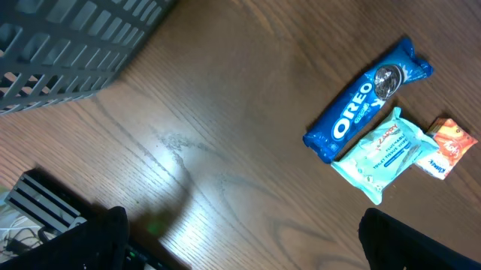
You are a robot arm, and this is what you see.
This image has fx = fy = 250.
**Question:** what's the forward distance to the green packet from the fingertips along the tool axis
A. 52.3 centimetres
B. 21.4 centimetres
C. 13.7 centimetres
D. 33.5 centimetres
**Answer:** B

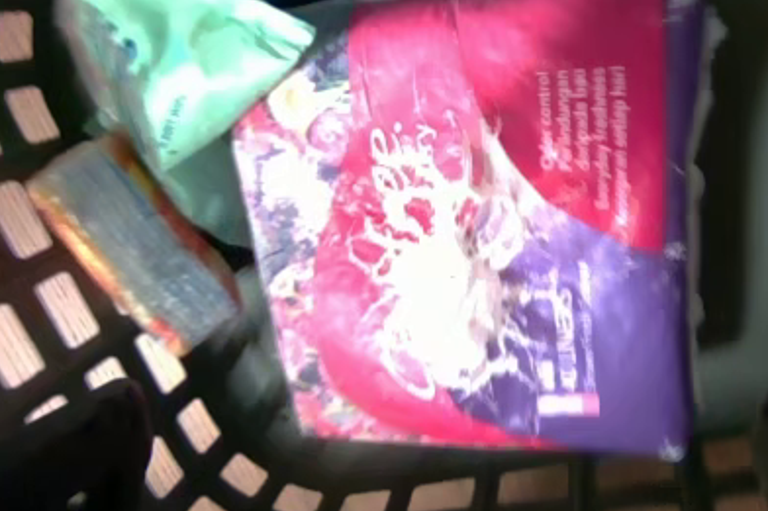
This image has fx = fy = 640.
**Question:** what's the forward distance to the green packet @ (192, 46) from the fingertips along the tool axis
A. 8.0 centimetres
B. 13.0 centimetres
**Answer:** A

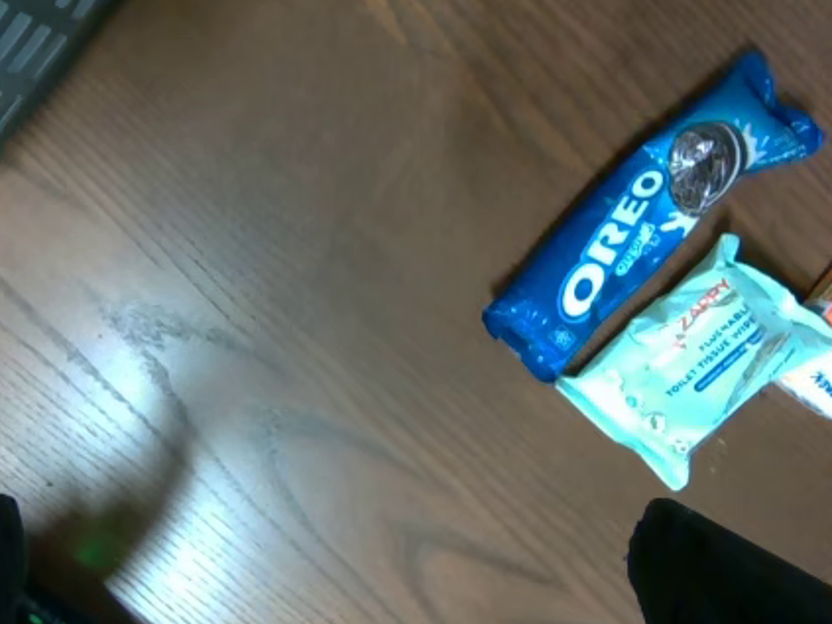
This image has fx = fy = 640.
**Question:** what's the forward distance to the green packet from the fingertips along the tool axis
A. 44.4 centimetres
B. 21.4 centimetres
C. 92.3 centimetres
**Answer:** B

